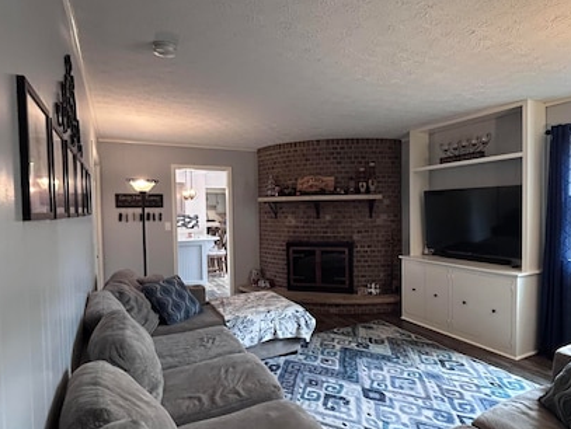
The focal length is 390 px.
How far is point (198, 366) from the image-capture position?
7.80 feet

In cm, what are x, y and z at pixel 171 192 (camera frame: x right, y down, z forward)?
(-164, -32, 599)

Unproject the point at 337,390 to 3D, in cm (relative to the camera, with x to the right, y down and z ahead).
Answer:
(41, 134, 295)

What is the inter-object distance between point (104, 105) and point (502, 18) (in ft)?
11.0

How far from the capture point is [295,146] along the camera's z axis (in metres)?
5.79

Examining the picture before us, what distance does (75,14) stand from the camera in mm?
2102

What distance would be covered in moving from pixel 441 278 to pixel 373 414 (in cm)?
207

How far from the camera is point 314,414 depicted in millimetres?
2619

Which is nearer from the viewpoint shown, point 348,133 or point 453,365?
point 453,365

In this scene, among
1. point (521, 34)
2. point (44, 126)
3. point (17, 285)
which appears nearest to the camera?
point (17, 285)

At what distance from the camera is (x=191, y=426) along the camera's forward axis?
1746 mm

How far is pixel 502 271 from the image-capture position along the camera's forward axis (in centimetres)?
354

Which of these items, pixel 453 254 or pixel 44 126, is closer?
pixel 44 126

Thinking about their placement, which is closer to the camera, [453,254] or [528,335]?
[528,335]

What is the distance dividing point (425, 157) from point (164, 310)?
11.4 feet

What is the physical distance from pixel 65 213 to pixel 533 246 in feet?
12.3

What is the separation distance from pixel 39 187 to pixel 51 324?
53 cm

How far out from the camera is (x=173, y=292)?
11.8 feet

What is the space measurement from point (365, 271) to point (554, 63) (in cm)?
346

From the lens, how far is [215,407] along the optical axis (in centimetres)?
196

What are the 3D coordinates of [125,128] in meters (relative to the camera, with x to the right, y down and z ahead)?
(-1.86, -1.02, 4.87)

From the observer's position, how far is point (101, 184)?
5.67 meters

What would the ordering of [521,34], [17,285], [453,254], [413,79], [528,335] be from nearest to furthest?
[17,285] < [521,34] < [413,79] < [528,335] < [453,254]
